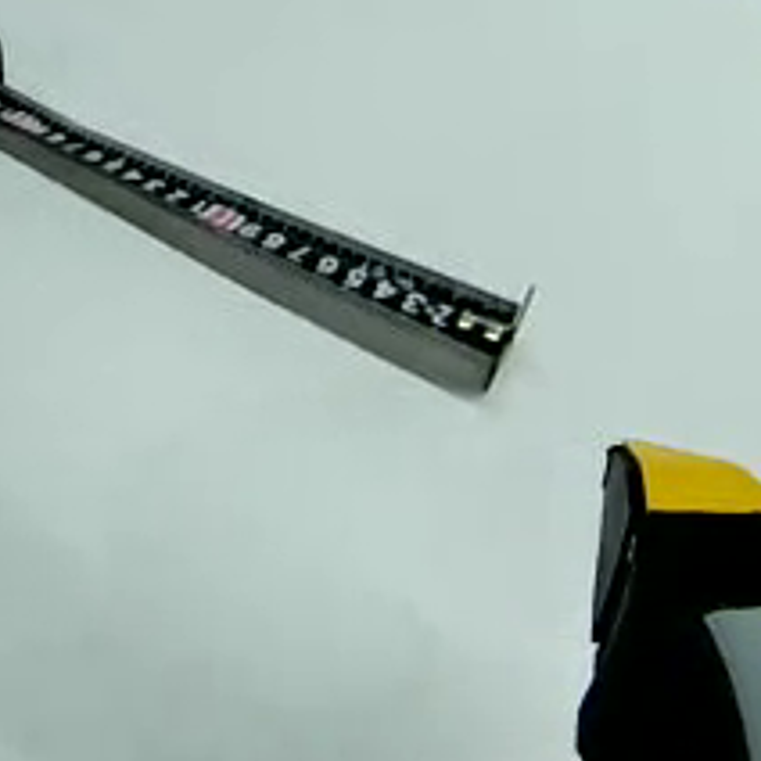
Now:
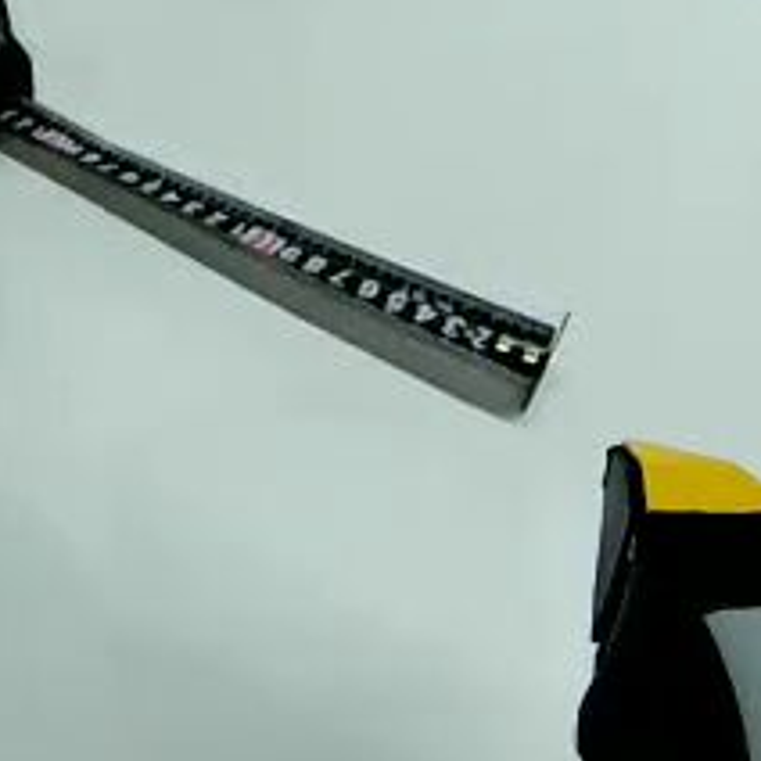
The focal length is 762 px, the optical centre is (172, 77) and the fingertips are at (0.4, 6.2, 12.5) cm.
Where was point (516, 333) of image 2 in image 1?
[479, 310]
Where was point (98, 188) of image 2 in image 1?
[64, 168]
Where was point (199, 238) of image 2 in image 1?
[162, 217]
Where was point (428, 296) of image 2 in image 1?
[389, 272]
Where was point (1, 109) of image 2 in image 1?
out of view
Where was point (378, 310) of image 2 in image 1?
[338, 287]
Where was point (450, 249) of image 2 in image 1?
[416, 228]
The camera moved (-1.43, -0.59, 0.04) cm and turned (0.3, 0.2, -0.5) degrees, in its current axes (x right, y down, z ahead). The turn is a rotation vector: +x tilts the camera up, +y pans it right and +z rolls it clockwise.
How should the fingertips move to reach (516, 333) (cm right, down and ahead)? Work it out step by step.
Same point in image 1: (479, 310)
Lens distortion: too large to triangulate
Estimated depth ≈ 20.5 cm
Right of the camera ≈ 10.5 cm
Down from the camera ≈ 7.8 cm
Offset = (right, down, depth) - fingertips = (10.5, 7.8, 20.5) - (0.4, 6.2, 12.5) = (10.1, 1.6, 8.0) cm
Would closing now pinch that exact spot? no
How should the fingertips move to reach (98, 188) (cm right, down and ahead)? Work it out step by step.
Same point in image 1: (64, 168)
Lens distortion: small
Without the rotation = (64, 168) rotated by (-0.3, -0.2, 0.5) degrees = (60, 171)
Disparity in x = 60 - 98 = -38 px
Pixels from centre = 60 - 172 = -112 px
Depth = (focal length · move right - pixels from centre · move ahead) / disparity = (762 · (-1.43) - (-112) · 0.04) / (-38) = (-1089.66 - (-4.48)) / (-38) = -1085.18 / (-38) = 28.6 cm
Right of the camera = (x - centre x) · depth / focal length = (98 - 172) · 28.6 / 762 = -2.8 cm
Down from the camera = (y - centre y) · depth / focal length = (188 - 77) · 28.6 / 762 = 4.2 cm
Offset = (right, down, depth) - fingertips = (-2.8, 4.2, 28.6) - (0.4, 6.2, 12.5) = (-3.2, -2.0, 16.1) cm
Would closing now pinch that exact spot? no
